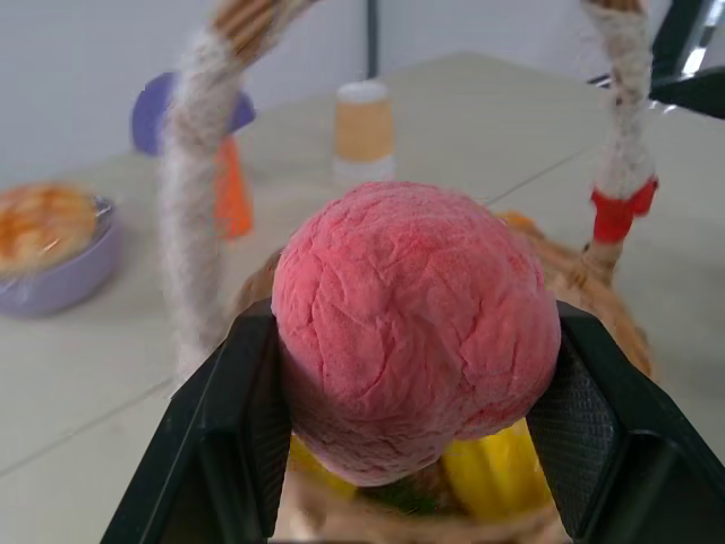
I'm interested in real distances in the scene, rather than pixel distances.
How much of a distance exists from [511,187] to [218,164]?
409mm

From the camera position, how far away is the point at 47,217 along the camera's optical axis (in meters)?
0.33

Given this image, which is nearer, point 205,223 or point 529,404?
point 529,404

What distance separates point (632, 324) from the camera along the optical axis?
0.21 meters

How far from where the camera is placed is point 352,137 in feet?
1.49

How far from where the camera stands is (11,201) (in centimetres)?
34.0

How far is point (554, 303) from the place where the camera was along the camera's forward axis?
77mm

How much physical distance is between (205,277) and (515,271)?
92 mm

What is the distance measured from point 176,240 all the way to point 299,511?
0.09 m

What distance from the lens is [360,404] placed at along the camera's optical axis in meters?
0.07

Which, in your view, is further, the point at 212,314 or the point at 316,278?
the point at 212,314

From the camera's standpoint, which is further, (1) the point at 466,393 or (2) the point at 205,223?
(2) the point at 205,223

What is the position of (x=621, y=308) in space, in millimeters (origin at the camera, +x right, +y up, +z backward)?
(123, -17, -212)

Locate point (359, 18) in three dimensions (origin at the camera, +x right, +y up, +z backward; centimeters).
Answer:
(-0.6, 50.2, -87.4)

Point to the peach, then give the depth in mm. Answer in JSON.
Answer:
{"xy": [414, 329], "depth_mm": 67}

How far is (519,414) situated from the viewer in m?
0.07

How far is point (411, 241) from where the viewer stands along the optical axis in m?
0.07
